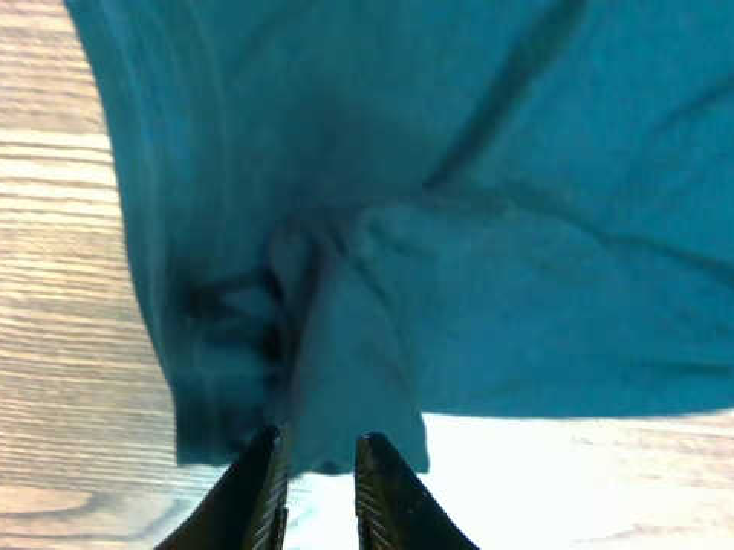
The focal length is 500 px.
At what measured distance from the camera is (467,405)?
226mm

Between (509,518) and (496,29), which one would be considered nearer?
(496,29)

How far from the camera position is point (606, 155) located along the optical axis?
0.214 metres

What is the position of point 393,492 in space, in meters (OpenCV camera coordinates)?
(0.004, 0.030, 0.068)

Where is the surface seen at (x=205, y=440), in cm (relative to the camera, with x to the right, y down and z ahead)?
(-7.2, 7.4, 21.6)

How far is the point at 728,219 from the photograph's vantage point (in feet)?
0.731

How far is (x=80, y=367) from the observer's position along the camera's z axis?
0.686ft

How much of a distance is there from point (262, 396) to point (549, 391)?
128mm

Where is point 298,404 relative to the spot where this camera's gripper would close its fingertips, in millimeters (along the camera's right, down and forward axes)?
(-20, 21, 114)

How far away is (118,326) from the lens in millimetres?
208

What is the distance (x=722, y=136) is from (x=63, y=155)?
0.897 feet

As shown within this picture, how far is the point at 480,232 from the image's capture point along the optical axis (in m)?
0.212

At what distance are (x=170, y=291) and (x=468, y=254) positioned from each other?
5.00 inches

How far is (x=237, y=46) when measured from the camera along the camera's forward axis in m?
0.195

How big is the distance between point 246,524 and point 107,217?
0.179m

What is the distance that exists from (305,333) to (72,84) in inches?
5.47

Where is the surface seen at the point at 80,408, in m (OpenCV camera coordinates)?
(-0.129, 0.060, 0.212)

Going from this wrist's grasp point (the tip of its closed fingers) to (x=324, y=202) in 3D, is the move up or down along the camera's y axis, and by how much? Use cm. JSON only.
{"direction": "up", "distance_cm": 6.4}

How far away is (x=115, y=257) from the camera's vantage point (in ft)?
0.667

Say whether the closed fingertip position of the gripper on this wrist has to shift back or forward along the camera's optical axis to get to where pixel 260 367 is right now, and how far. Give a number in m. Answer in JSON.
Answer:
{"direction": "forward", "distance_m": 0.115}

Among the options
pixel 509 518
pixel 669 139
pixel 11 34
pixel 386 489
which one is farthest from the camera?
pixel 509 518

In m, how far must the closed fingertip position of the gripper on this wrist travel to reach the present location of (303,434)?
0.122

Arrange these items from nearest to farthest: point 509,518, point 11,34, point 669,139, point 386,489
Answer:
point 386,489, point 11,34, point 669,139, point 509,518

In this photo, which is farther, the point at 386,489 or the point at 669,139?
the point at 669,139

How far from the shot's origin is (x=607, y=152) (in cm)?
21.4

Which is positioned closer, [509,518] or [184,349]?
[184,349]

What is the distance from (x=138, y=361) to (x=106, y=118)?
104mm
